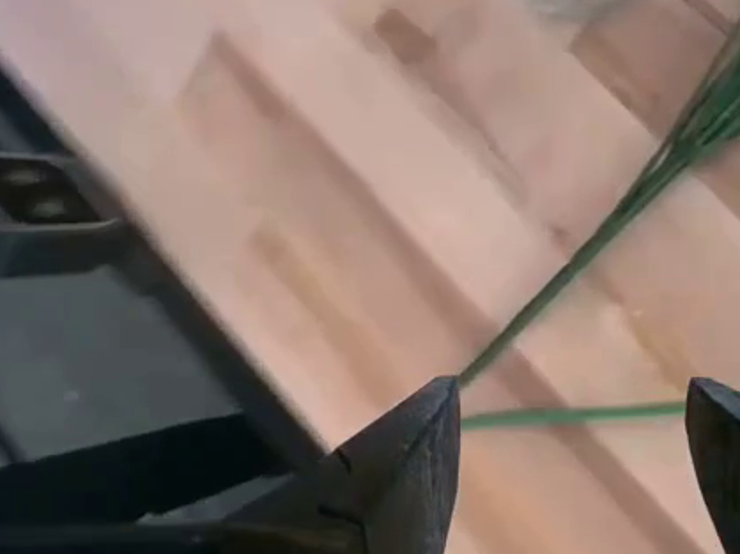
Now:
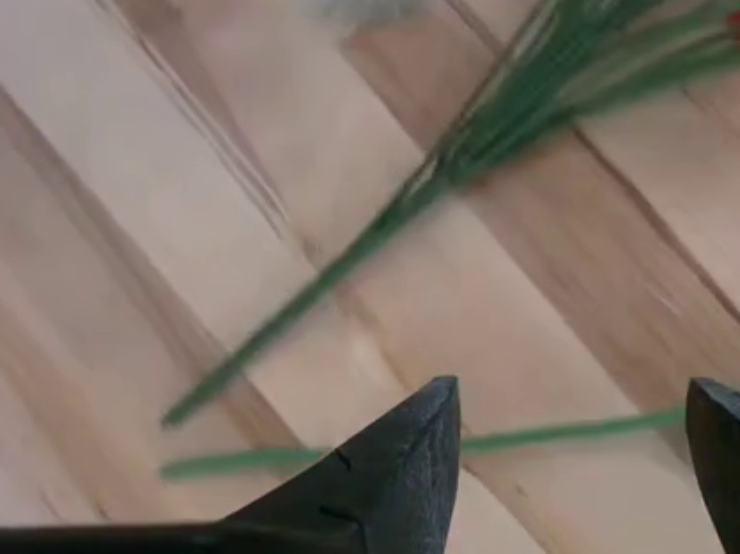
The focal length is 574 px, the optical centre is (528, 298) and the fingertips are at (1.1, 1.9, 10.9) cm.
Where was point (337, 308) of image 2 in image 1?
[587, 288]
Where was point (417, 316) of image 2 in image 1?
[661, 291]
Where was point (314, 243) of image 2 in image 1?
[563, 230]
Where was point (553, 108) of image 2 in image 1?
out of view
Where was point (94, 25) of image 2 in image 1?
[372, 65]
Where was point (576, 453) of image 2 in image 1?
out of view
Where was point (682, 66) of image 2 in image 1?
out of view
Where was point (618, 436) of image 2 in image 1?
out of view
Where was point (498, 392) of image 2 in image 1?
out of view
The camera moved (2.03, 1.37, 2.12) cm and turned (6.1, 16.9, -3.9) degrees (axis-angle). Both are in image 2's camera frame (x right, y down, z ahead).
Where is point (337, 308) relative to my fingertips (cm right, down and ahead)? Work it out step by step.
In image 1: (587, 288)
Lens distortion: small
With the camera's turn undone = (587, 288) rotated by (-6.1, -16.9, 3.9) degrees = (414, 348)
Parallax in x = 414 - 337 = 77 px
Pixels from centre = 414 - 528 = -114 px
Depth = (focal length * move right - pixels from centre * move ahead) / parallax = (574 * 2.03 - (-114) * 2.12) / 77 = (1165.22 - (-241.68)) / 77 = 1406.9 / 77 = 18.3 cm
Right of the camera = (x - centre x) * depth / focal length = (337 - 528) * 18.3 / 574 = -6.1 cm
Down from the camera = (y - centre y) * depth / focal length = (308 - 298) * 18.3 / 574 = 0.3 cm
From the fingertips = (right, down, depth) - fingertips = (-6.1, 0.3, 18.3) - (1.1, 1.9, 10.9) = (-7.2, -1.6, 7.4) cm
Would closing now pinch that exact spot? no
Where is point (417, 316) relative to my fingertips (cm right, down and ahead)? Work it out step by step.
In image 1: (661, 291)
Lens distortion: small
With the camera's turn undone = (661, 291) rotated by (-6.1, -16.9, 3.9) degrees = (488, 355)
Parallax in x = 488 - 417 = 71 px
Pixels from centre = 488 - 528 = -40 px
Depth = (focal length * move right - pixels from centre * move ahead) / parallax = (574 * 2.03 - (-40) * 2.12) / 71 = (1165.22 - (-84.8)) / 71 = 1250.02 / 71 = 17.6 cm
Right of the camera = (x - centre x) * depth / focal length = (417 - 528) * 17.6 / 574 = -3.4 cm
Down from the camera = (y - centre y) * depth / focal length = (316 - 298) * 17.6 / 574 = 0.6 cm
From the fingertips = (right, down, depth) - fingertips = (-3.4, 0.6, 17.6) - (1.1, 1.9, 10.9) = (-4.5, -1.3, 6.7) cm
Would closing now pinch that exact spot? no
